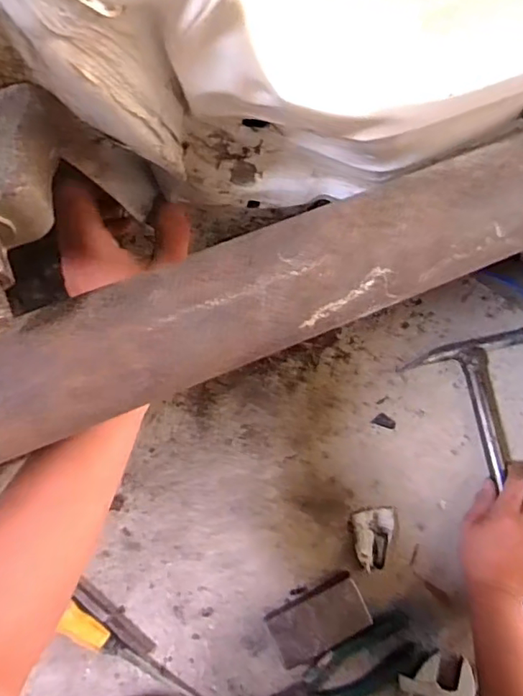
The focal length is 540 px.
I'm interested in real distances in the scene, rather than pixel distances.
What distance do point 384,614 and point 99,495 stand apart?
394 millimetres

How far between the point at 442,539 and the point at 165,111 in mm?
553

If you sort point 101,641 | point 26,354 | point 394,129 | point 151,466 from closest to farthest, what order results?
point 26,354 → point 394,129 → point 101,641 → point 151,466

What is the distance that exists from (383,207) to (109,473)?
0.788 ft

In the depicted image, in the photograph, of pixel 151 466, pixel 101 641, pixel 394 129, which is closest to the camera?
pixel 394 129

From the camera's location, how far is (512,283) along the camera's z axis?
608 millimetres

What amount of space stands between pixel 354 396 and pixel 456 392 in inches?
4.88

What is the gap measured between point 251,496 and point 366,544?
14.0cm

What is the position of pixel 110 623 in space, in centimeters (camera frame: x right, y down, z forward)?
(-16.5, 30.1, 59.3)

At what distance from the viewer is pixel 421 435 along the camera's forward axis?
647mm

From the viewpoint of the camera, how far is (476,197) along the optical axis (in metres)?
0.275

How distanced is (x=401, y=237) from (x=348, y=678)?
1.703 feet

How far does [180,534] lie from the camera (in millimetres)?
627

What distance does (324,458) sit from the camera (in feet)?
2.114

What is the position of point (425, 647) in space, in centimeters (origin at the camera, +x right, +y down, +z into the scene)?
(17.7, 32.4, 58.7)

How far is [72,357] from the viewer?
242mm

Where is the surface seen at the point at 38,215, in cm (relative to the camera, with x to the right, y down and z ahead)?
(-9.9, -5.9, 24.1)

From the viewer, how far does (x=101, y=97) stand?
0.200 meters

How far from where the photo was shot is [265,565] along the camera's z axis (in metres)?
0.617

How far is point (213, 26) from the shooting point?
179 millimetres

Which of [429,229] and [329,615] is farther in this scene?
[329,615]

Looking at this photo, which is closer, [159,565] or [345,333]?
[159,565]

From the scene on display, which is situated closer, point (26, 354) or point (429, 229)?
point (26, 354)
